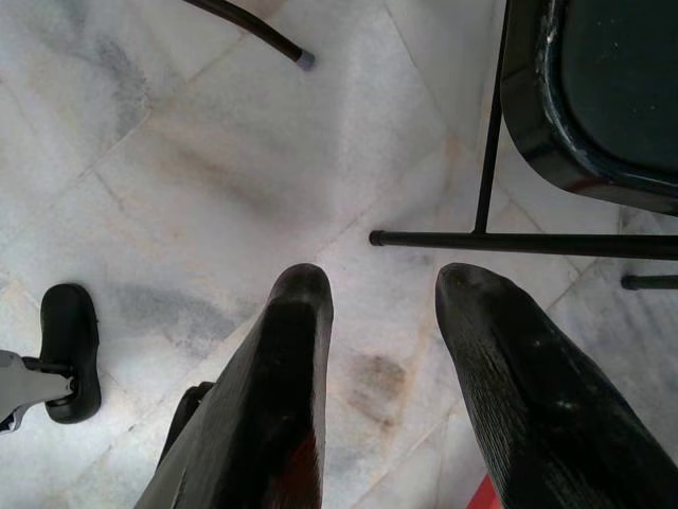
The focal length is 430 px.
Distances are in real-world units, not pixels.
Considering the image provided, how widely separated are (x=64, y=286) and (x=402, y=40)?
0.621m

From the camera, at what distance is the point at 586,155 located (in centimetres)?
24.9

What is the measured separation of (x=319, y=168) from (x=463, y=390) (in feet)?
1.909

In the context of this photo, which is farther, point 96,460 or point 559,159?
point 96,460

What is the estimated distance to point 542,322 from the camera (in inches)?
2.76

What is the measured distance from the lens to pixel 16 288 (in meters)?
0.611

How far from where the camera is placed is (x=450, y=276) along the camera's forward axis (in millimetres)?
97

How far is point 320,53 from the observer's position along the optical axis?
2.129 ft

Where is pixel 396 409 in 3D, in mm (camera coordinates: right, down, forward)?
(89, 247, 666)

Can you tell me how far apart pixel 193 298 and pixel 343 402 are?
0.906ft

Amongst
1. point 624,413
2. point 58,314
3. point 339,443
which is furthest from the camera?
point 339,443

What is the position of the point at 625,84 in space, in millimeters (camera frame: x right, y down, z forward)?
(166, -97, 249)

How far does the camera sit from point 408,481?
66.6 cm

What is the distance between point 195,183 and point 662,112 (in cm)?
55.5

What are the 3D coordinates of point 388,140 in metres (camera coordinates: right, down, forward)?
(0.075, -0.169, 0.660)

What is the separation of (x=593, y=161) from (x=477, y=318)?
22.3 cm

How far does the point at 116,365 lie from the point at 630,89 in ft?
2.211

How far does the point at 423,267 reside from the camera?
66.7 cm

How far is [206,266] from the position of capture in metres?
0.635

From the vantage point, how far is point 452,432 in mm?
674

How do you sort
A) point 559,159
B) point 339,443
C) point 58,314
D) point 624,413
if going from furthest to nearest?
point 339,443 > point 58,314 > point 559,159 > point 624,413

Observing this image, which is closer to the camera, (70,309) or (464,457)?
(70,309)

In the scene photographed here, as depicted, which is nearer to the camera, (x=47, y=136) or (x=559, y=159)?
(x=559, y=159)
